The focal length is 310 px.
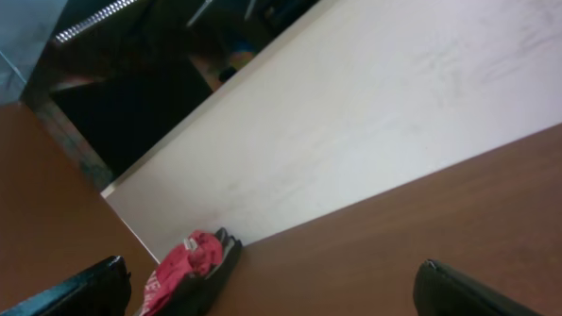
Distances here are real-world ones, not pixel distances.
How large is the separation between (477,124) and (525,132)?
0.071 m

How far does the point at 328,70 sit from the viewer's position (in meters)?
0.593

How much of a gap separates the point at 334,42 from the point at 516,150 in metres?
0.350

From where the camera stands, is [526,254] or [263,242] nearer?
[526,254]

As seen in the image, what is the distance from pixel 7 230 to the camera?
0.724m

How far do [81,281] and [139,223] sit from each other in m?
1.085

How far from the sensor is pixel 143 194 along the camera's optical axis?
961mm

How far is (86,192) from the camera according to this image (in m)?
0.953

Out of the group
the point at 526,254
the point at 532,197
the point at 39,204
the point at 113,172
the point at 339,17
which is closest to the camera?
the point at 526,254

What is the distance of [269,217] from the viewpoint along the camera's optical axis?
80.8 centimetres

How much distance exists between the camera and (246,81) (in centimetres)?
66.5

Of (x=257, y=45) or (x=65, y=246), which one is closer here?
(x=257, y=45)

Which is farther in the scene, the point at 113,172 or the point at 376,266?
the point at 113,172

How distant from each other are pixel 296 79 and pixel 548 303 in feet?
1.629

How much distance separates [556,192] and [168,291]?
2.480ft

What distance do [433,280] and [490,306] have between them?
0.84 inches

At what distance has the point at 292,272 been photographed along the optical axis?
59.6 cm

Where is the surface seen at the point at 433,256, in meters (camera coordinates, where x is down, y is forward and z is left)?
(0.131, 0.412, -0.203)

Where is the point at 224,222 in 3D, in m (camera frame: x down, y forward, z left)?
(0.186, 0.880, 0.164)

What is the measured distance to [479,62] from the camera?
50.2 cm

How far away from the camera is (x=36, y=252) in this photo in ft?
2.472

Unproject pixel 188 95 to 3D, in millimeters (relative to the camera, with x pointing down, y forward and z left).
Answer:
(-169, 826, 251)

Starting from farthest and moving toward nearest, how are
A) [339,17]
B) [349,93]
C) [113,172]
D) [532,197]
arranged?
1. [113,172]
2. [349,93]
3. [339,17]
4. [532,197]
